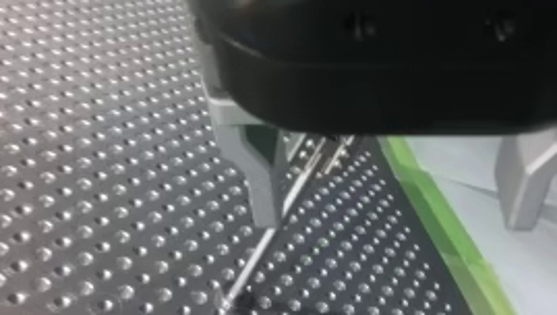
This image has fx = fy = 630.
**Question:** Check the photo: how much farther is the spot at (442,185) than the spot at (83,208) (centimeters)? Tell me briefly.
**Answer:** Estimated 21.8 centimetres.

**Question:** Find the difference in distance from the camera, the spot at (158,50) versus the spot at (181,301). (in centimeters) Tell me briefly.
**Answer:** The spot at (158,50) sits 21.4 centimetres further back.

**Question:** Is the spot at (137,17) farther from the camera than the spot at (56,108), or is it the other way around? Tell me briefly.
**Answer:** I think the spot at (137,17).

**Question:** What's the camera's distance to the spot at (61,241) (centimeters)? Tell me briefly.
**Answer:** Around 34.8 centimetres.

